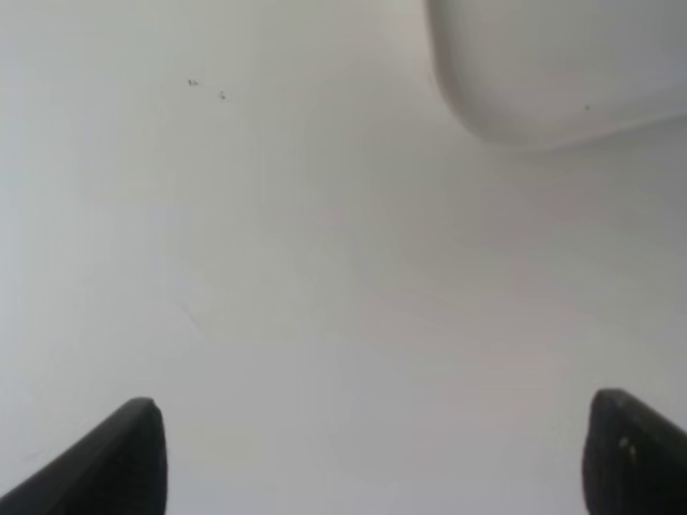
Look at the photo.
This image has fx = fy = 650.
Is the surface at x=397, y=477 more remote from the camera than the surface at x=371, y=118? True or false? true
What distance separates the surface at x=293, y=46 from the camera? Roughly is fine. 19 centimeters
From the camera, how far is the surface at x=282, y=258? Roughly is fine. 21 centimeters
For the log: distance between the surface at x=282, y=258 and the surface at x=133, y=165? Roughly is fine. 5 centimeters
In terms of distance from the camera, does the surface at x=133, y=165 exceed the surface at x=137, y=475? True or false? true
